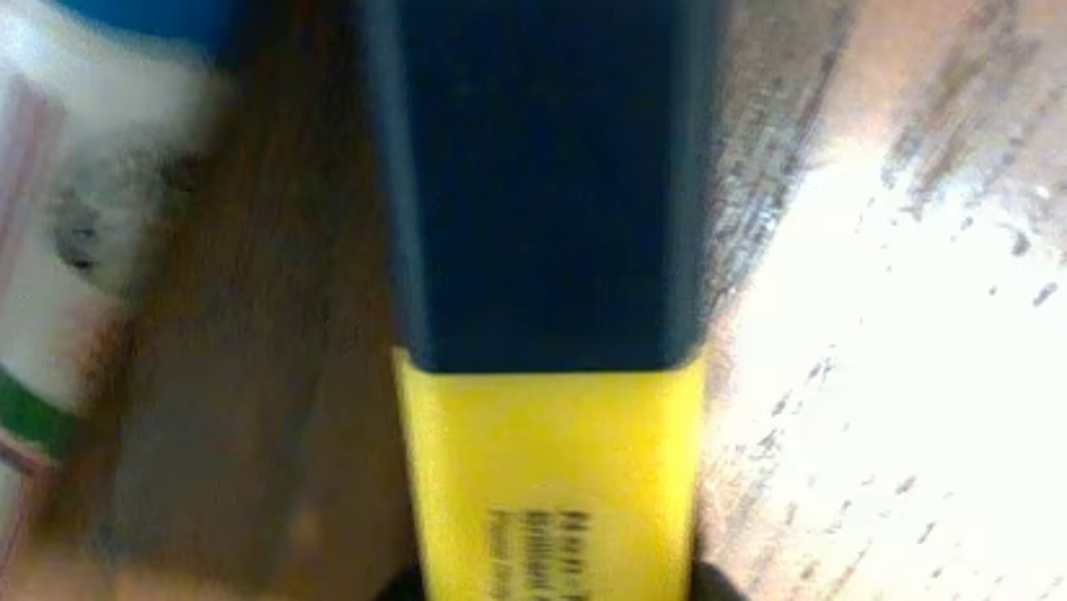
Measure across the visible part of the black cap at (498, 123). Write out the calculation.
Actual span: about 2.3 cm
Edges: (376, 123), (710, 123)
Span in the image = 710 - 376 = 334 px
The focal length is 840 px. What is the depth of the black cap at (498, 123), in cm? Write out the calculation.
Depth = focal length * actual span / span in the image = 840 * 2.3 / 334 = 5.8 cm
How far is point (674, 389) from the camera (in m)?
0.07
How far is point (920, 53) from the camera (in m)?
0.07
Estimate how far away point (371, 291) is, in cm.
7.9
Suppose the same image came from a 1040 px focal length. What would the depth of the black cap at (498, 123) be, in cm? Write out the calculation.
Depth = focal length * actual span / span in the image = 1040 * 2.3 / 334 = 7.2 cm
